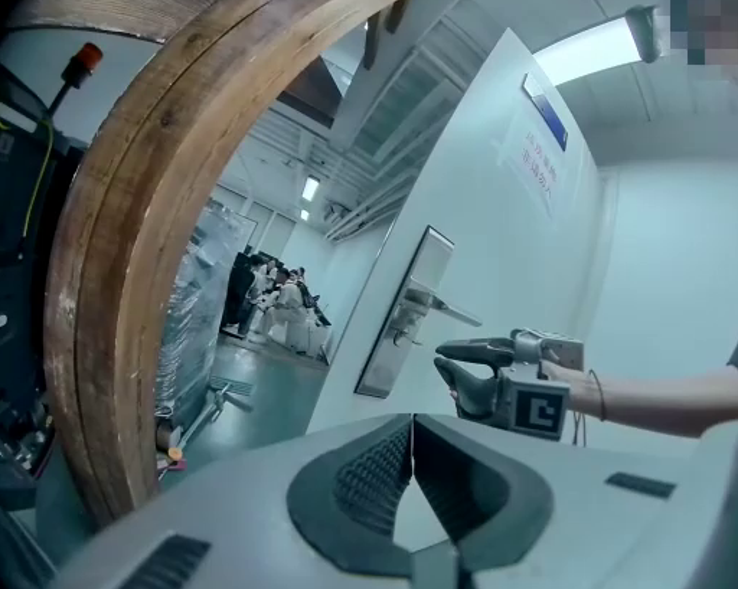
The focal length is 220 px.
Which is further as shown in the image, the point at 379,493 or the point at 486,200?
the point at 486,200

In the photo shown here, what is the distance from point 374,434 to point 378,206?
3.455 meters

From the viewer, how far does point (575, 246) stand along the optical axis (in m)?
0.595

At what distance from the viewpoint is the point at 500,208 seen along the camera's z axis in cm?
42.6

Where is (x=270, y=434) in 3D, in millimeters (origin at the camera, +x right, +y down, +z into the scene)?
(-686, 910, 1268)

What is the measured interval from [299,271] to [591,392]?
4.089m

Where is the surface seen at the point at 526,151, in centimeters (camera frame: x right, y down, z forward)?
(40.7, -39.8, 43.3)

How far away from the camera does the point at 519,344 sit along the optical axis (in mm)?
221

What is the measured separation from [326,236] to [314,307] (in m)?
1.338

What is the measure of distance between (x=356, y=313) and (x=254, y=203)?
15.573 feet

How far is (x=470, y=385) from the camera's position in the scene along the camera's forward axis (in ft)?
0.803

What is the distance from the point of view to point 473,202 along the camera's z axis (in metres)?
0.398

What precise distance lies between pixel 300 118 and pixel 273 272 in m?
2.367

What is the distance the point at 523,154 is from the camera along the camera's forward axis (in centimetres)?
43.0

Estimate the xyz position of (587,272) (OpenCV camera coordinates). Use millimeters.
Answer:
(944, -109, 665)

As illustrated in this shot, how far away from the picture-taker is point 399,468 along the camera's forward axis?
0.086 m

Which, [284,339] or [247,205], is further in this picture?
[247,205]

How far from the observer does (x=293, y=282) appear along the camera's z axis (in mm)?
3501

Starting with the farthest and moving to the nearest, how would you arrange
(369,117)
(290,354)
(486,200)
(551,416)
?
(290,354) > (369,117) > (486,200) > (551,416)

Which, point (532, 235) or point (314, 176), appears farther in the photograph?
point (314, 176)

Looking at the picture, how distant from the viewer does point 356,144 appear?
2.253m

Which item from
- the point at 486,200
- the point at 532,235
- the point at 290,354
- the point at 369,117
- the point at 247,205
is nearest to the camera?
the point at 486,200

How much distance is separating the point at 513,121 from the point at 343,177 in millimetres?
3177
